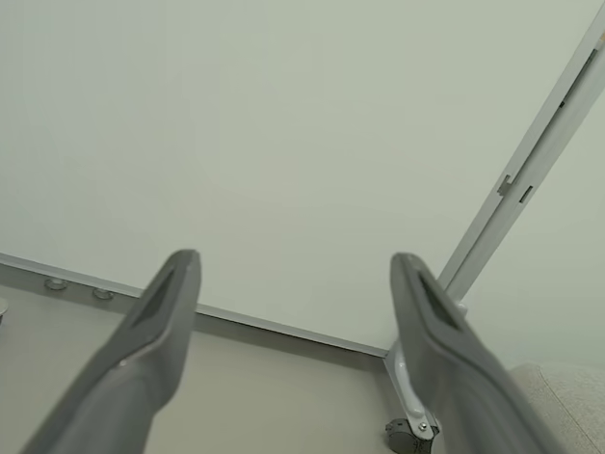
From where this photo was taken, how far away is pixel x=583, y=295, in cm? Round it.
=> 98 centimetres
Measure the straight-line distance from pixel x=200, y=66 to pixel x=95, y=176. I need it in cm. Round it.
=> 24 centimetres
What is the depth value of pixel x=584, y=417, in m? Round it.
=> 0.55 metres
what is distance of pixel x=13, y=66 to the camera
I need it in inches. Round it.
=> 26 inches
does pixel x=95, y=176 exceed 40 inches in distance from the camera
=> No
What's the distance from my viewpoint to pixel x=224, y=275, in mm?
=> 853 millimetres
